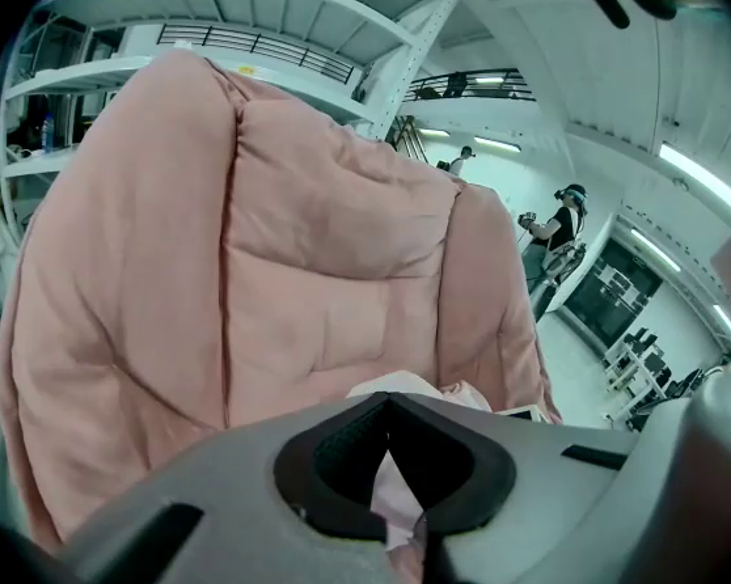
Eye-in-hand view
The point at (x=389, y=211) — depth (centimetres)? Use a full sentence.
The camera's distance to the point at (x=389, y=211) comes out to 24.9 centimetres.
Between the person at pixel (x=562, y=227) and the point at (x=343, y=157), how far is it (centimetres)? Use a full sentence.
distance from the point at (x=343, y=157) to the person at pixel (x=562, y=227) is roughly 171.5 centimetres
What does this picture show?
A gripper's view of a big pink padded seat in a bright white workspace, with people in the background.
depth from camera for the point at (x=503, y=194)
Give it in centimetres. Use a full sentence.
In camera coordinates, the point at (x=503, y=194) has a depth of 315.0 centimetres.
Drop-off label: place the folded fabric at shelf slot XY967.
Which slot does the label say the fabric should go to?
Shelf slot XY967
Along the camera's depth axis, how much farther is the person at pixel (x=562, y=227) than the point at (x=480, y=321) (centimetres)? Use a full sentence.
The range offset of the person at pixel (x=562, y=227) beyond the point at (x=480, y=321) is 70.6 centimetres.
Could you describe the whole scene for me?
A large pink padded chair or cushion fills much of the view, with a grey and black gripper in front of it holding some pale pink fabric. Behind it is a bright white industrial-style room with metal shelving, ceiling lights and an upper level with railings. Two people are in the background, one wearing a headset and holding some equipment.
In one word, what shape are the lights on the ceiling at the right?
Rectangular
